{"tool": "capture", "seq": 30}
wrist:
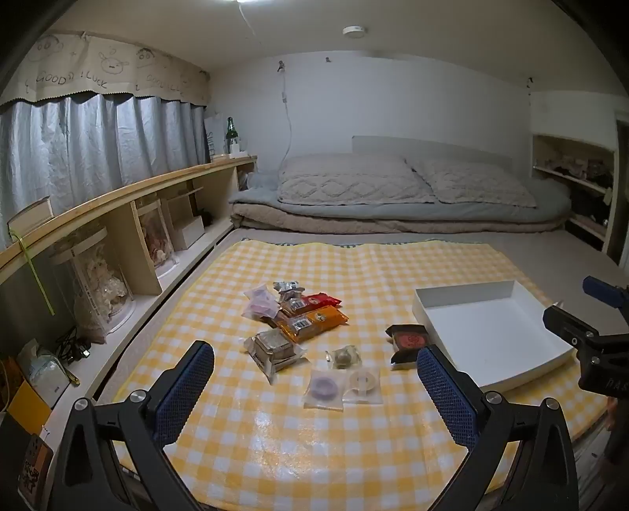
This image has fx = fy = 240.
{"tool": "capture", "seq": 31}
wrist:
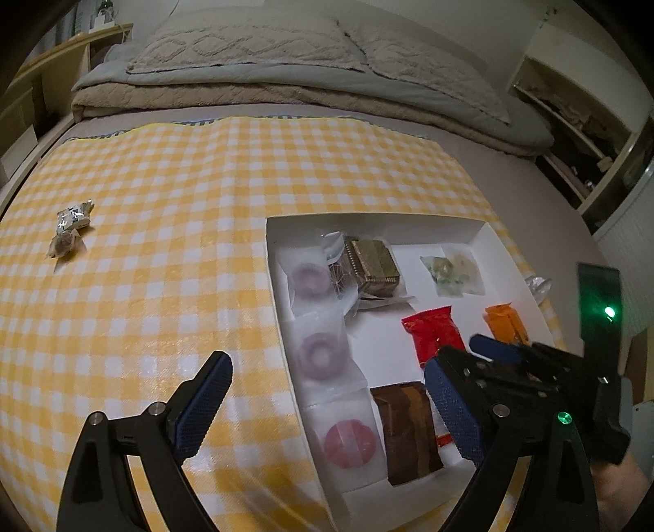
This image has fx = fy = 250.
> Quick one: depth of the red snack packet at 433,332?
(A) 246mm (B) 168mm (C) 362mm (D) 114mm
A
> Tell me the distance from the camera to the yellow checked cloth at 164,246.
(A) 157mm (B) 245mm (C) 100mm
B
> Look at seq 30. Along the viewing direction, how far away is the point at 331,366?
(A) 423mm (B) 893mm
A
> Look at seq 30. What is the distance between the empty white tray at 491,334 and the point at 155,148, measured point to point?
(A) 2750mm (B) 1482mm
B
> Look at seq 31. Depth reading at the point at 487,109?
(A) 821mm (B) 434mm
A
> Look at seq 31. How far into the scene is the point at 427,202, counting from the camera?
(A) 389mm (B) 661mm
A
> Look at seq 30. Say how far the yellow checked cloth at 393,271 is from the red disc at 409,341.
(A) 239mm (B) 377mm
B
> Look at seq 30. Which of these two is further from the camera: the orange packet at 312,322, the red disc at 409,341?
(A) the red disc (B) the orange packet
B
